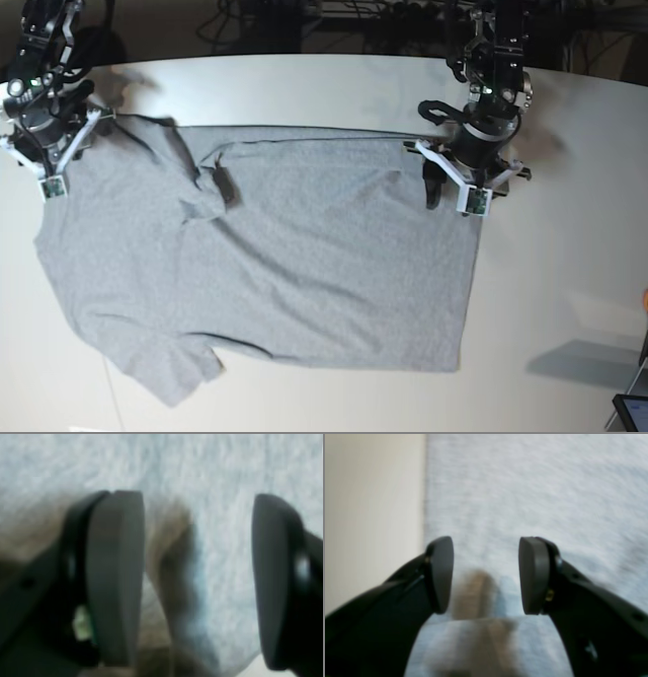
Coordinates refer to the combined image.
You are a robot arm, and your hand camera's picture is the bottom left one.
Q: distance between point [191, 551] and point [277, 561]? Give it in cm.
5.5 centimeters

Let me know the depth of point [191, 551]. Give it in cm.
13.8 centimeters

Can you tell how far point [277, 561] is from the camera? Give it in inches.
3.4 inches

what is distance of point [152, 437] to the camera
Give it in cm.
12.5 centimeters

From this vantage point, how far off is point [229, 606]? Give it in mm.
147 millimeters

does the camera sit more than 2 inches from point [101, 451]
yes

